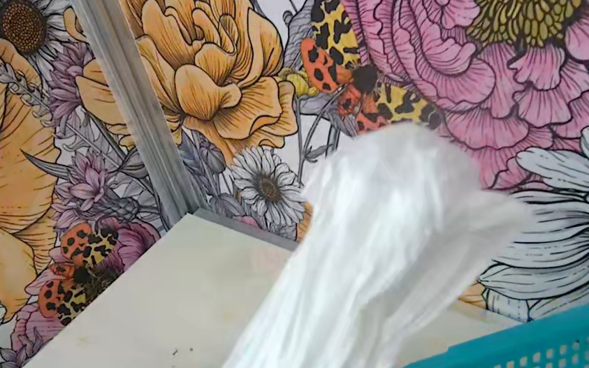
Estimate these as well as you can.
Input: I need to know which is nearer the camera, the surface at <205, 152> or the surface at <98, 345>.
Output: The surface at <98, 345>
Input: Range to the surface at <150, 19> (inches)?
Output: 24.5 inches
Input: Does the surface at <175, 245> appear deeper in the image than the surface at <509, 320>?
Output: Yes
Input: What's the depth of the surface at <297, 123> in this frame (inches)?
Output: 22.0 inches
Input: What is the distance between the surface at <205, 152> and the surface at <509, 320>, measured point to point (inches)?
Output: 17.9 inches
